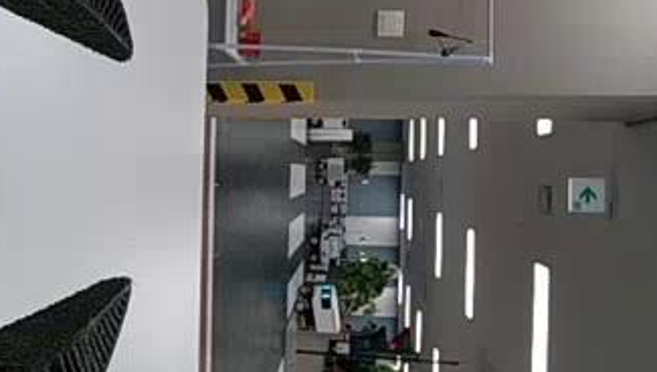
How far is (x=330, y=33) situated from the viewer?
2106mm

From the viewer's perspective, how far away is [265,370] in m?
5.305

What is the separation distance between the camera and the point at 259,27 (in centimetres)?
212.6

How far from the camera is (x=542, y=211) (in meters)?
4.020

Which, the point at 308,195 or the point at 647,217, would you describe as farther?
the point at 308,195

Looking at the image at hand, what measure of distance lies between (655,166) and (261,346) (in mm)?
4096

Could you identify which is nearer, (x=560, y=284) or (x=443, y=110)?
(x=443, y=110)

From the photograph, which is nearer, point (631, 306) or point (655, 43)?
point (655, 43)

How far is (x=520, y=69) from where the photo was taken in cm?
204.4

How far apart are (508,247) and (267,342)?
3.029 m

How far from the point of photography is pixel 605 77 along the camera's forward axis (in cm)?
201.8

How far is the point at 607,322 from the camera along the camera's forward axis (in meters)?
3.068

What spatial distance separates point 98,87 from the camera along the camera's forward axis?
0.351 m

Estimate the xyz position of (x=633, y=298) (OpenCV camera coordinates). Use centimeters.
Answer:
(185.3, 68.1, 277.5)

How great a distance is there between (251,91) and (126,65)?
1.807 metres

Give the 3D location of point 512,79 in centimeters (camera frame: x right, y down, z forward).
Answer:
(84.8, -49.3, 204.8)

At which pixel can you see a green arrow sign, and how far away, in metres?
[587,197], 2.956 metres

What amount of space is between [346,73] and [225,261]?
2.124 metres
